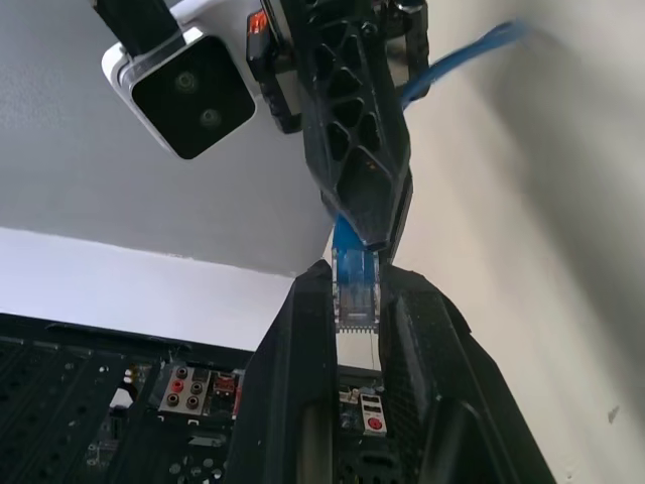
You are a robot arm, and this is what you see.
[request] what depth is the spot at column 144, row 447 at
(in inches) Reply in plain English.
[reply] The camera depth at the spot at column 144, row 447 is 8.8 inches.
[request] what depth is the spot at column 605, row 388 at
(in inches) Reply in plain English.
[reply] The camera depth at the spot at column 605, row 388 is 5.6 inches.
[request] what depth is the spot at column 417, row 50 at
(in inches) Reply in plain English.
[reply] The camera depth at the spot at column 417, row 50 is 5.3 inches.
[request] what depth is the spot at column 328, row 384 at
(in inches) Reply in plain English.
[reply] The camera depth at the spot at column 328, row 384 is 2.4 inches.
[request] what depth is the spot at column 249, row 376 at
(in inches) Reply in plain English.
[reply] The camera depth at the spot at column 249, row 376 is 2.6 inches.
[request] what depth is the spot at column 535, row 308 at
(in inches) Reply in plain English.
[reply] The camera depth at the spot at column 535, row 308 is 7.2 inches.
